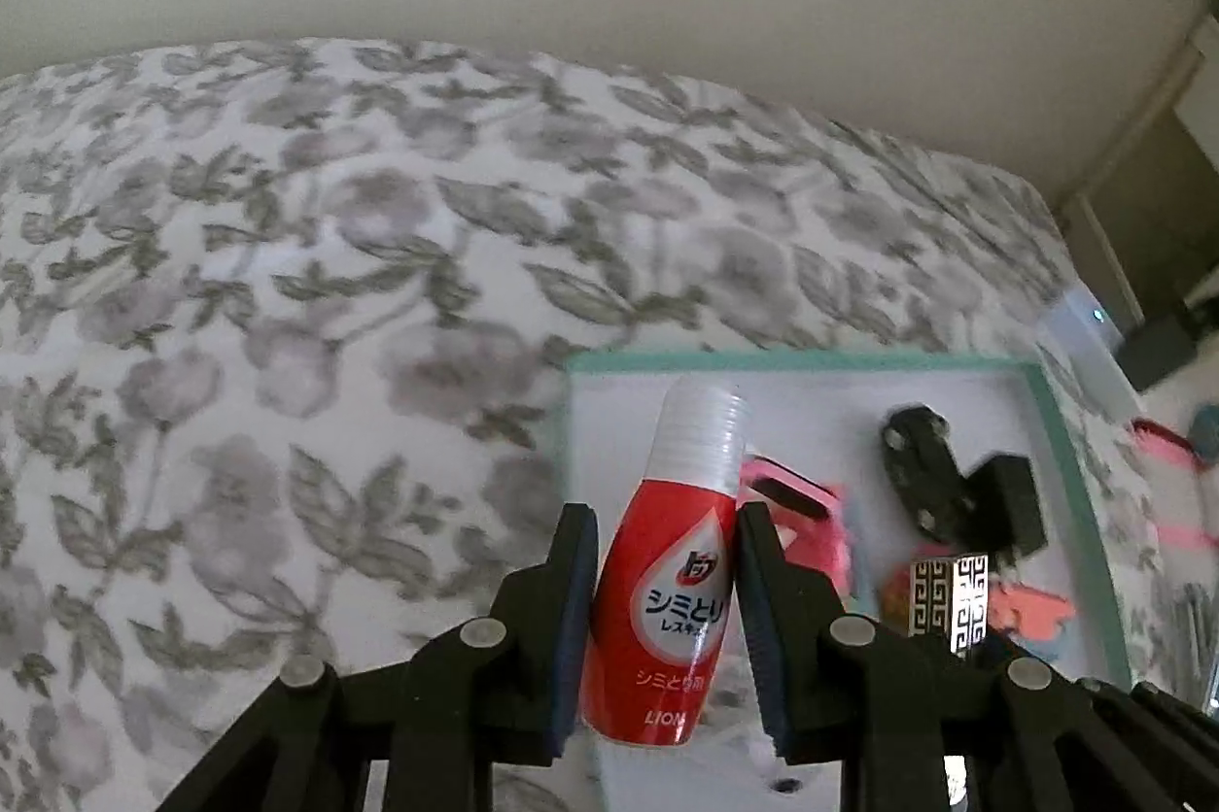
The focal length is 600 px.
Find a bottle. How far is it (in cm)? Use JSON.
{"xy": [663, 592], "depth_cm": 9.8}
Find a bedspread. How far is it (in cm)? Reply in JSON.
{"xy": [231, 325], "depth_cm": 25.4}
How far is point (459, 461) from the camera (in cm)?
25.2
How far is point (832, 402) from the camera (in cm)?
30.6
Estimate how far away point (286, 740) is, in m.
0.052
